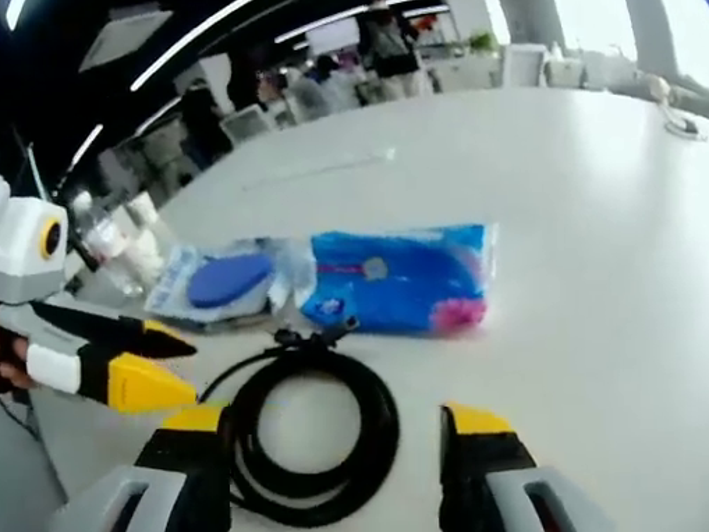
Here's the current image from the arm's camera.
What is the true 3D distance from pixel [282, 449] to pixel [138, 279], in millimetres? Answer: 303 millimetres
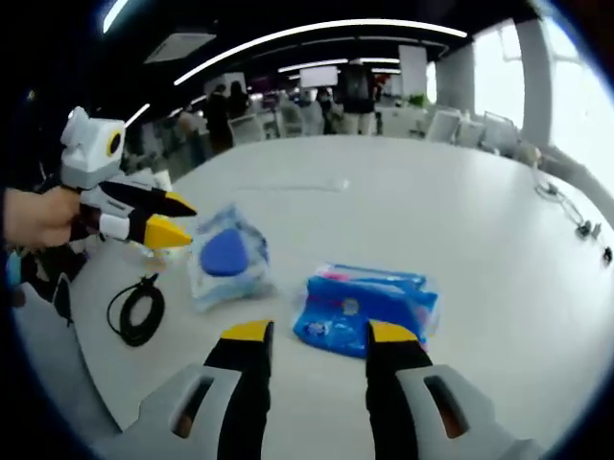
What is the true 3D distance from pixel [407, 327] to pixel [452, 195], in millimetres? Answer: 339 millimetres
